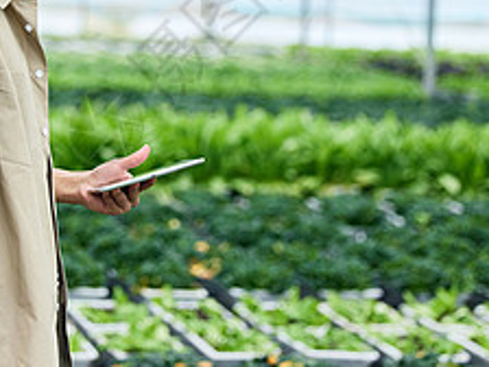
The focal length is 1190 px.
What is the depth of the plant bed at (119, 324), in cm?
369.9
